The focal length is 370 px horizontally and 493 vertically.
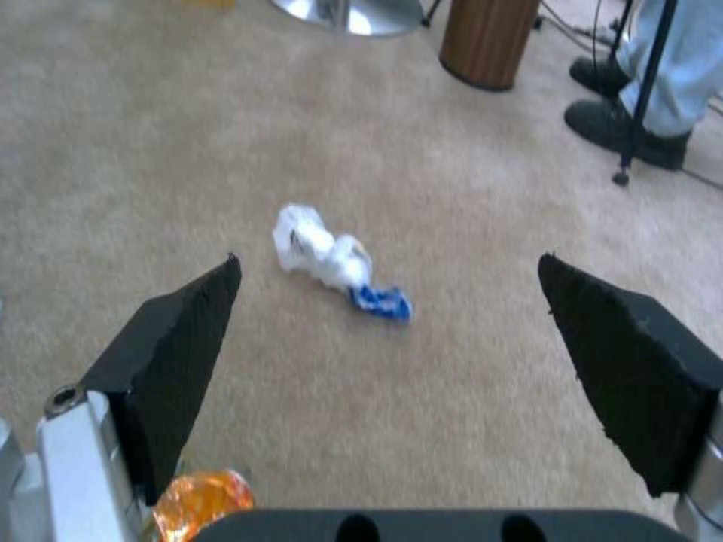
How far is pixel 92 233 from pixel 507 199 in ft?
2.16

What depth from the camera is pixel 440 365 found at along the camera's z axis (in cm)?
44.9

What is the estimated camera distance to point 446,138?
76.5 cm

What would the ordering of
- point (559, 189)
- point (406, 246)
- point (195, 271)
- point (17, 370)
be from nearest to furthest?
point (17, 370), point (195, 271), point (406, 246), point (559, 189)

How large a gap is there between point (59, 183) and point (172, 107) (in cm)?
21.9

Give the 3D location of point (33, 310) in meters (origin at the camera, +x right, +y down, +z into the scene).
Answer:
(-0.364, 0.032, 0.399)

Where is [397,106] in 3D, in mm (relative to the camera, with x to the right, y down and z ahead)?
(79, -276, 807)

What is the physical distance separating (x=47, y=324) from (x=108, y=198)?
170 mm

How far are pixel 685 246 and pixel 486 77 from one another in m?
0.50

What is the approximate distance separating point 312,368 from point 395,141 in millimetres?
432

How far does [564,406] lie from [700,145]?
937 mm

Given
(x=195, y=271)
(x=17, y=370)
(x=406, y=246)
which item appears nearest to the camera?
(x=17, y=370)

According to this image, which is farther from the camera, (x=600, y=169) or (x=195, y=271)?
(x=600, y=169)

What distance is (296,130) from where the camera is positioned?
0.69 m

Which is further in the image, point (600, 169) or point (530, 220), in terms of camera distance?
point (600, 169)

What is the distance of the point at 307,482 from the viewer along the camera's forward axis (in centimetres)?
35.1

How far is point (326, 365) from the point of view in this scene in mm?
424

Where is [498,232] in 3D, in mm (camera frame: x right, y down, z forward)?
(231, -50, 615)

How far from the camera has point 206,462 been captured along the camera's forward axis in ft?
1.13

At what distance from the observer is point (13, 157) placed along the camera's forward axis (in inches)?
20.67

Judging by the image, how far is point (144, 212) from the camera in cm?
50.8

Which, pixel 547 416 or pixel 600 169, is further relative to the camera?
pixel 600 169

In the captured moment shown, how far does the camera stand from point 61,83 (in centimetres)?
64.9
